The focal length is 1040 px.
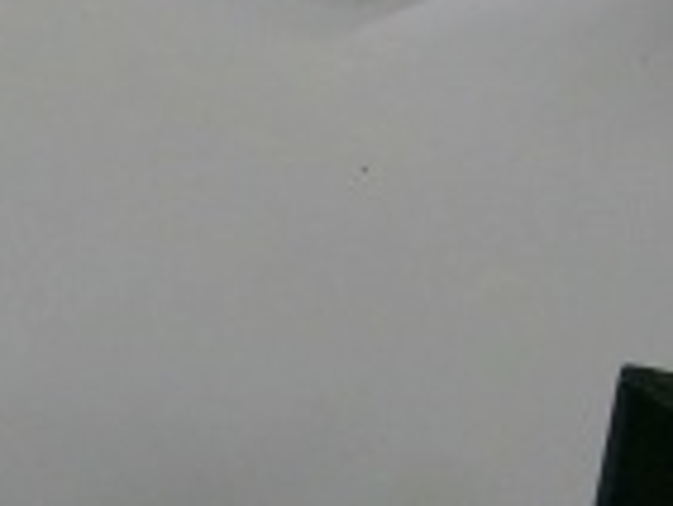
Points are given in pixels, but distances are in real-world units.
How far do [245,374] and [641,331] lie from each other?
81 millimetres

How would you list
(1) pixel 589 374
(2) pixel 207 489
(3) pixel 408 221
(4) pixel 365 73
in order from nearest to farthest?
(2) pixel 207 489 < (1) pixel 589 374 < (3) pixel 408 221 < (4) pixel 365 73

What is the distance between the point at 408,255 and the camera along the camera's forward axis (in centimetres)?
22.1

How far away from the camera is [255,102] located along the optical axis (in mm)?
249

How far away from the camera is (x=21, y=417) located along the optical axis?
0.556 ft

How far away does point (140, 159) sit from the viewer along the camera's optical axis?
22.6 centimetres

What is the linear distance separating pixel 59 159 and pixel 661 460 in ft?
0.516

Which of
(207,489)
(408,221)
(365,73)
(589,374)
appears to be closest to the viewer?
(207,489)

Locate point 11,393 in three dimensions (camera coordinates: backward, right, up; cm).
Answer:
(-17.3, -5.6, -2.4)

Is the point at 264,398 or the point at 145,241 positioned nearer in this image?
the point at 264,398

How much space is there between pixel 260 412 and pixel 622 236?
0.097 metres

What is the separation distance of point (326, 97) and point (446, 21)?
53 millimetres

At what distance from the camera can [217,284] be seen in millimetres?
203

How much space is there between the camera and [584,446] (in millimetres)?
194

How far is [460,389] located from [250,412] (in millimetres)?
40

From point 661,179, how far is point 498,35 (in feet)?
0.198

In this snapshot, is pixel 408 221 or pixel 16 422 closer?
pixel 16 422

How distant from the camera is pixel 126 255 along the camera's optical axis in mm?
203

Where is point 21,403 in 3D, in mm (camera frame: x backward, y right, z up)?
(-172, -54, -26)

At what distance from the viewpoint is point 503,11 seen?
11.88 inches

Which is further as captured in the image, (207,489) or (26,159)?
(26,159)

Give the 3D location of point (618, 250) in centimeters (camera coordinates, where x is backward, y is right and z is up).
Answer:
(-23.6, 5.7, 0.0)

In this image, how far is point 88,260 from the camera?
0.200 m
